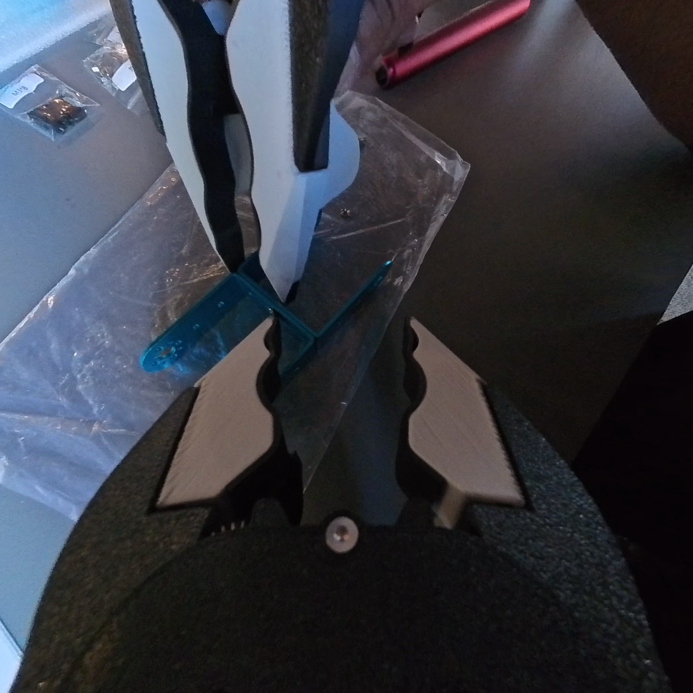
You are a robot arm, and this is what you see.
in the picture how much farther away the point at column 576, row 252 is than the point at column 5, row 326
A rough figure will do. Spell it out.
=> four centimetres
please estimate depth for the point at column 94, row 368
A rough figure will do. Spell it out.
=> fifteen centimetres
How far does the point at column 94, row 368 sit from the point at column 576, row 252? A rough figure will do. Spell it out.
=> thirty centimetres
